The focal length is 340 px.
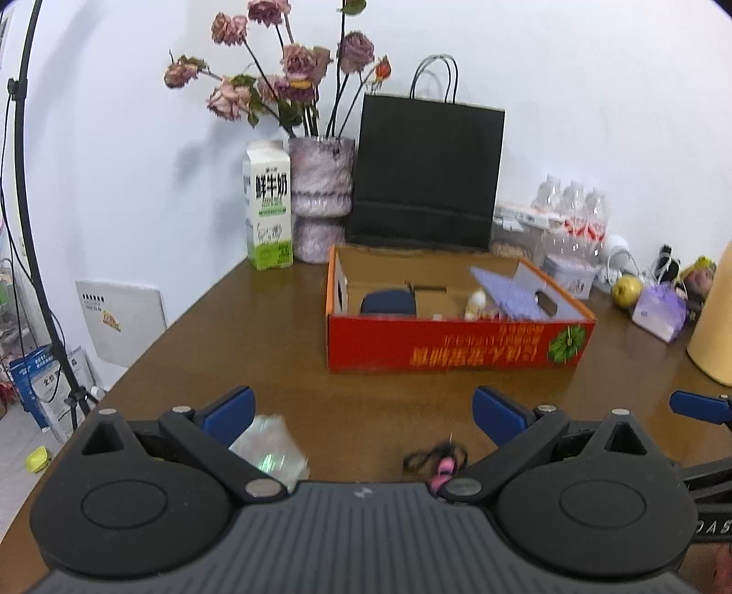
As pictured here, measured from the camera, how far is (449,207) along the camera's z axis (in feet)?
1.907

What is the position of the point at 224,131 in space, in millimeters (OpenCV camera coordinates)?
(-317, -391, 657)

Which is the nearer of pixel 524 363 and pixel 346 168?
pixel 524 363

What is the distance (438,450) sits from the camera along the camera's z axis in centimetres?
24.8

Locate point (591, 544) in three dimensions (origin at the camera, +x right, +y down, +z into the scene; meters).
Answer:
(0.037, 0.040, 0.036)

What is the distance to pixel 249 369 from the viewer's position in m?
0.355

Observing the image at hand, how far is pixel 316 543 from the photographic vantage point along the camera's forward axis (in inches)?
1.75

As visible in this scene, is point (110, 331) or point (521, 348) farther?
point (110, 331)

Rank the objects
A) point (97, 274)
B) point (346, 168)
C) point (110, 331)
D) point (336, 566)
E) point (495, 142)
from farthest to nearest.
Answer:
point (110, 331) → point (97, 274) → point (346, 168) → point (495, 142) → point (336, 566)

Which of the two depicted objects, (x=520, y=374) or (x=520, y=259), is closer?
(x=520, y=374)

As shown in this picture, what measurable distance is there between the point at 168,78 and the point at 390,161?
438mm

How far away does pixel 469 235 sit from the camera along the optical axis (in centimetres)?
59.8

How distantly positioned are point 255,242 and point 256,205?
6.8cm

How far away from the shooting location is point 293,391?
330 mm

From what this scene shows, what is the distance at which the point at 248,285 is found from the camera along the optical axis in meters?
0.550

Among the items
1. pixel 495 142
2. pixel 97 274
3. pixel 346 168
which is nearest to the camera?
pixel 495 142

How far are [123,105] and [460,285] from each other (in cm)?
94.8

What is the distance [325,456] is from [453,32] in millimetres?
759

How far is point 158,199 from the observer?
738mm

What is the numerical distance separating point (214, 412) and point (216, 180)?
747mm

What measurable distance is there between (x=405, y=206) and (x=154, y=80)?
71.2 centimetres

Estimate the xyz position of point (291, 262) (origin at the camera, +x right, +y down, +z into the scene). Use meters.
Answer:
(-0.139, -0.080, 0.640)

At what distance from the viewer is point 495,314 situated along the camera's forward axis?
0.395 m
